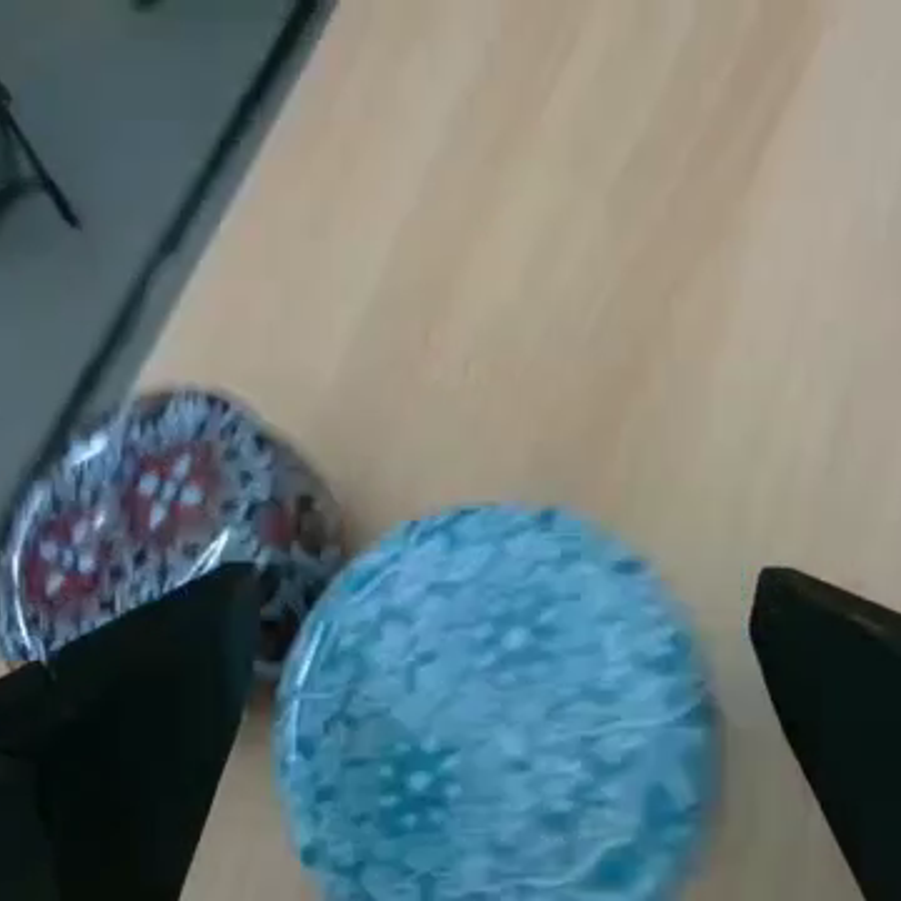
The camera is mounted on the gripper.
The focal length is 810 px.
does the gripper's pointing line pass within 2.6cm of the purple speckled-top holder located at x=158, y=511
No.
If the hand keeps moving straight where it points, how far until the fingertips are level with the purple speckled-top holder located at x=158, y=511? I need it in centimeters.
4.0cm.
